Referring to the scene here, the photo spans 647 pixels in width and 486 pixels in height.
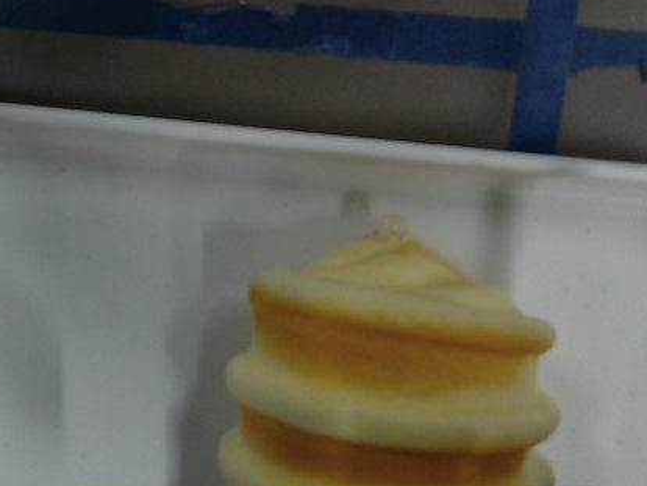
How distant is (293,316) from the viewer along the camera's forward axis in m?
0.131

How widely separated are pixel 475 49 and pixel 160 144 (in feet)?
0.227

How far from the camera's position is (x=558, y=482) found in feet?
0.555

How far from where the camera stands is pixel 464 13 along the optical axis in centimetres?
15.0

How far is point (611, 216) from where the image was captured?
6.12 inches

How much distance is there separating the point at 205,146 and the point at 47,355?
2.51 inches

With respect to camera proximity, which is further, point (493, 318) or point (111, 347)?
point (111, 347)

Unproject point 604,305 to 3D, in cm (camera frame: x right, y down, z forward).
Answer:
(6.0, 1.3, 16.0)

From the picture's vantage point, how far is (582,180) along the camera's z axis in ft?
0.493

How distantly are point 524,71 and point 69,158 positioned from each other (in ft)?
0.325

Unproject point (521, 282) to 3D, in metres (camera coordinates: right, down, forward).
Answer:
(0.042, 0.008, 0.160)

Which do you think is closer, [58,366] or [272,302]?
[272,302]

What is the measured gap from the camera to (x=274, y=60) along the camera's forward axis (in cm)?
15.4

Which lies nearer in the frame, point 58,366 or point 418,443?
point 418,443

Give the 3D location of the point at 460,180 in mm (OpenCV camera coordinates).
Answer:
(29, -13, 155)

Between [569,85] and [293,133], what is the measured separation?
5.7cm

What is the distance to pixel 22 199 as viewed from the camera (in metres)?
0.161

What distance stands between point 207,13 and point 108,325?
0.242 feet

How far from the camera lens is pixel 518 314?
146 millimetres

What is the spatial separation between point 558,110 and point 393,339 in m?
0.064

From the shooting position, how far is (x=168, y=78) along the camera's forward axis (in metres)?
0.156
